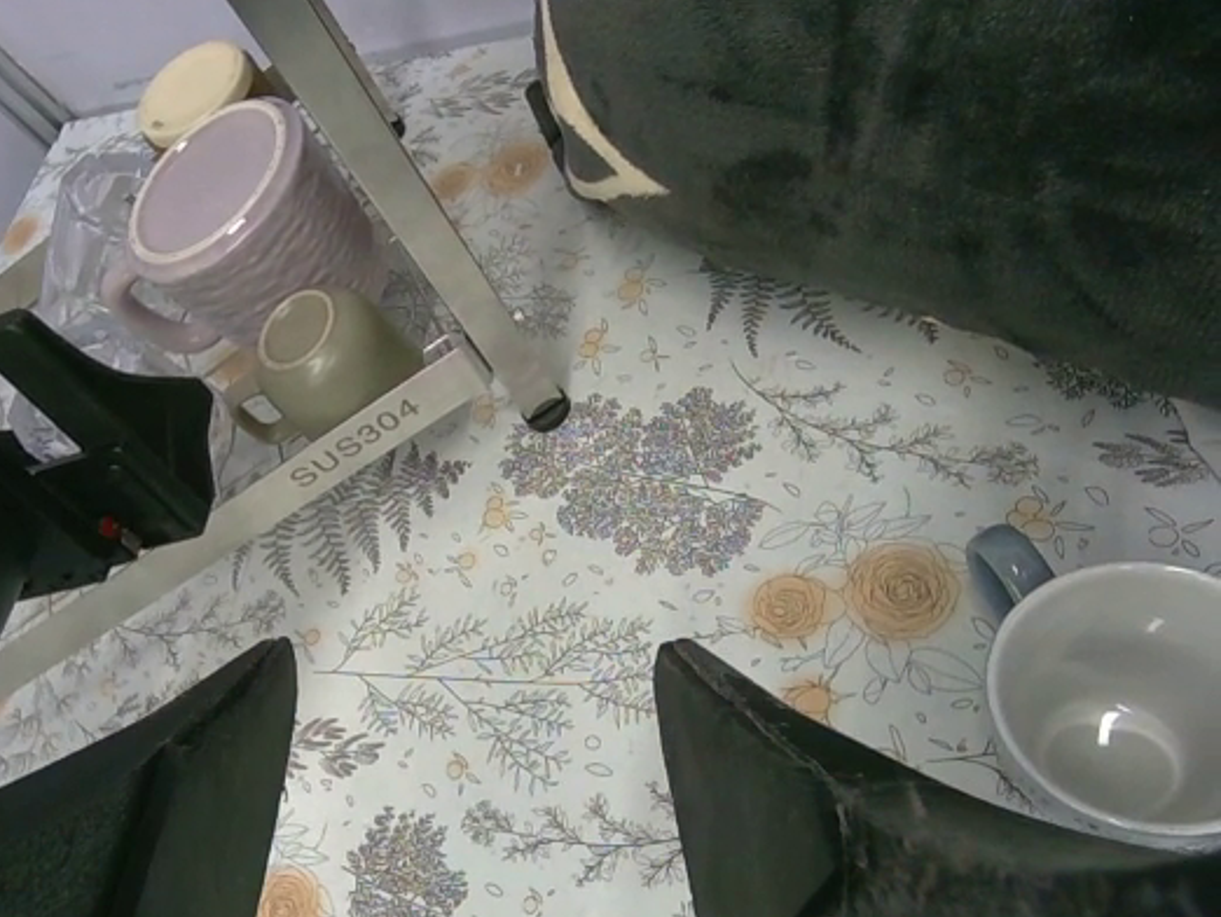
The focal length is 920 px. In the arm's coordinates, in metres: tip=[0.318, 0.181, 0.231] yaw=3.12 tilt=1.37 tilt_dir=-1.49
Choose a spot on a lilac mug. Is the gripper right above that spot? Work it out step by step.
Lilac mug: at (246, 218)
Where the gripper would land: (753, 853)
Offset right in the picture: about -0.146 m
Offset up in the picture: about 0.242 m
Picture right, in the arm's axes = (cos(yaw), sin(yaw)) = (cos(3.12), sin(3.12)) = (-1.000, 0.022)
Picture up, in the arm's axes = (-sin(yaw), cos(yaw)) = (-0.022, -1.000)
Move = offset right * picture right + offset up * picture up = -0.146 * (-1.000, 0.022) + 0.242 * (-0.022, -1.000) = (0.141, -0.245) m
New position = tip + move = (0.318, 0.181) + (0.141, -0.245) = (0.459, -0.064) m
Distance to move = sqrt(0.141^2 + (-0.245)^2) = 0.283 m
Lined up (within 0.02 m)? 0.283 >= 0.02, so no
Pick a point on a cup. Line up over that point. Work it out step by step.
Cup: at (328, 354)
Where the gripper would land: (753, 853)
Offset right in the picture: about -0.125 m
Offset up in the picture: about 0.189 m
Picture right, in the arm's axes = (cos(yaw), sin(yaw)) = (cos(3.12), sin(3.12)) = (-1.000, 0.022)
Picture up, in the arm's axes = (-sin(yaw), cos(yaw)) = (-0.022, -1.000)
Move = offset right * picture right + offset up * picture up = -0.125 * (-1.000, 0.022) + 0.189 * (-0.022, -1.000) = (0.121, -0.192) m
New position = tip + move = (0.318, 0.181) + (0.121, -0.192) = (0.439, -0.011) m
Distance to move = sqrt(0.121^2 + (-0.192)^2) = 0.227 m
Lined up before the move (within 0.02 m)? 0.227 >= 0.02, so no
